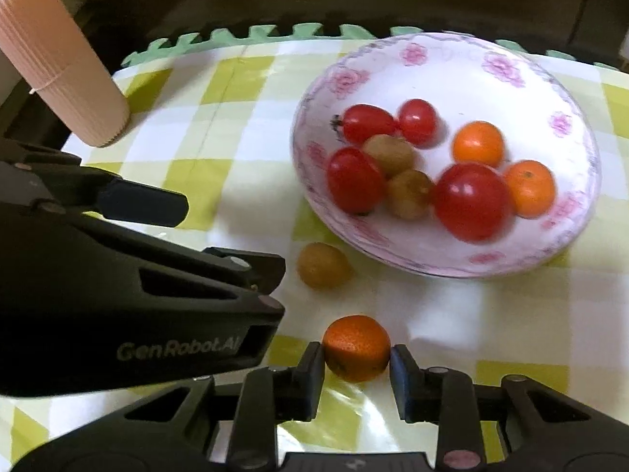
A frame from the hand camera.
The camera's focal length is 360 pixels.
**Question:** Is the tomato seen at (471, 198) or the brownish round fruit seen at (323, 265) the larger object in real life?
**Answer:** The tomato

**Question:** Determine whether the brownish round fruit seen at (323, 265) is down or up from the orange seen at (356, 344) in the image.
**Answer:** Up

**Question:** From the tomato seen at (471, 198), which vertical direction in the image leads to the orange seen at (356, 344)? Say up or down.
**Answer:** Down

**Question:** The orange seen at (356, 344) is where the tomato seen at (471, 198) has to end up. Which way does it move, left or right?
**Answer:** Left

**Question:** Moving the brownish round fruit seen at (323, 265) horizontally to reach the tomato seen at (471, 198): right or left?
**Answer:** Right

